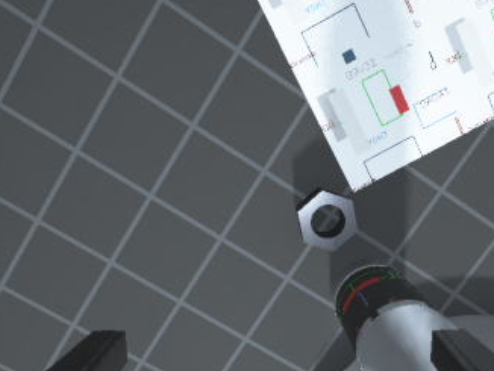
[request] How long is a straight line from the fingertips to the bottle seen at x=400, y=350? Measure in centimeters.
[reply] 11.3 cm
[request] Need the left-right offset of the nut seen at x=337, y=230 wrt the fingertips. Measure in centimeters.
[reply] right: 4.3 cm
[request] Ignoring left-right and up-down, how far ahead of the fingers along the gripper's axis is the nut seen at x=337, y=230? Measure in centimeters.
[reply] 18.3 cm
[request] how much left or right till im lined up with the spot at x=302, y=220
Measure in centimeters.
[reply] right: 1.7 cm
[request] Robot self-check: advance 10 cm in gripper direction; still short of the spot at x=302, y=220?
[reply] yes
